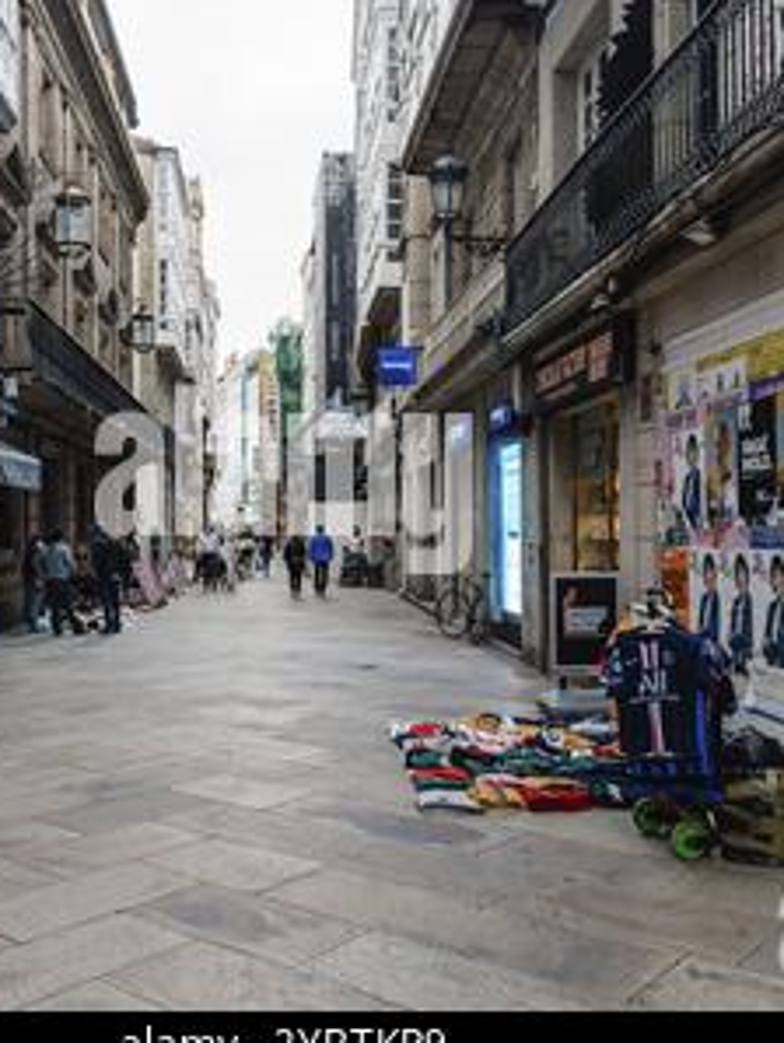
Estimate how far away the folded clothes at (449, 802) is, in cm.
657.8
